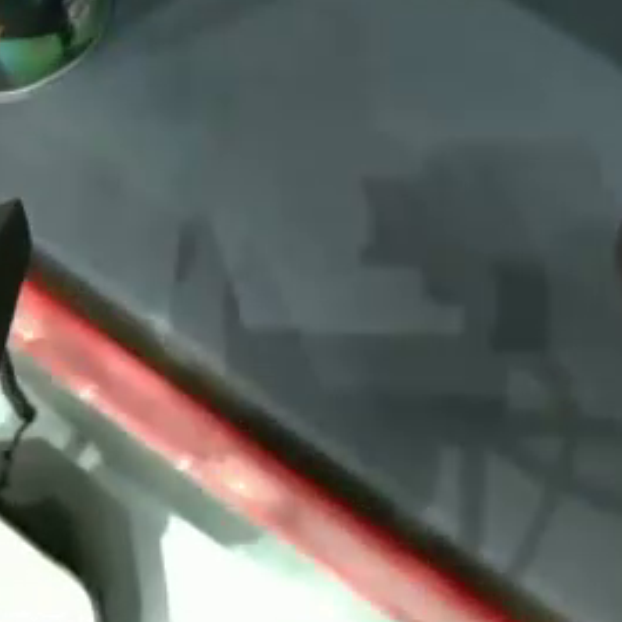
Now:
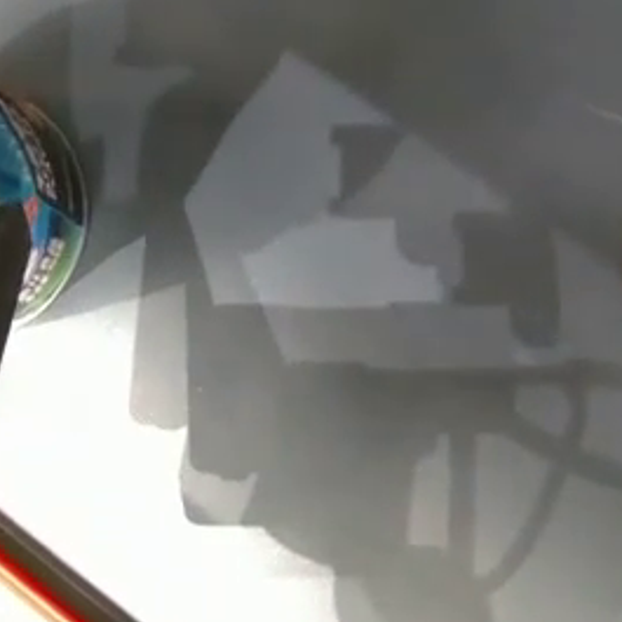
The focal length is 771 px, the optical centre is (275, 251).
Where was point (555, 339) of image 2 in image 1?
[465, 71]
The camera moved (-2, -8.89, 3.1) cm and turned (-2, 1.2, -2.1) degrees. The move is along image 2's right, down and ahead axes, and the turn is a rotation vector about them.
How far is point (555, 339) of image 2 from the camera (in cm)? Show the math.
Match in image 1: (465, 71)
Lens distortion: small
With the camera's turn undone = (465, 71) rotated by (2, -1.2, 2.1) degrees = (456, 50)
Shift in y = 50 - 339 = -289 px
Pixels from centre = 50 - 251 = -201 px
Depth = (focal length · move down - pixels from centre · move ahead) / shift = (771 · (-8.89) - (-201) · 3.1) / (-289) = (-6854.19 - (-623.1)) / (-289) = -6231.09 / (-289) = 21.6 cm
